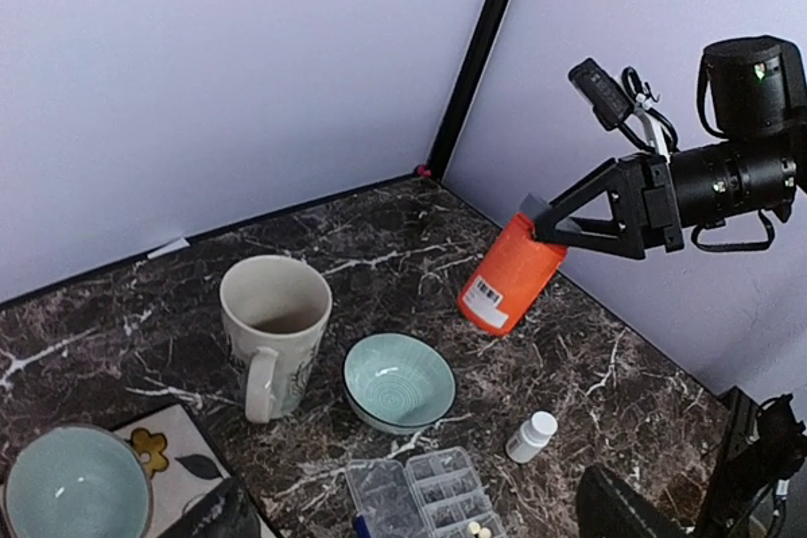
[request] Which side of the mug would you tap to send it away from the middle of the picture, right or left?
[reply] right
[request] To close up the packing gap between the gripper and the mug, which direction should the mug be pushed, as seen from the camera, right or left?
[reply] right
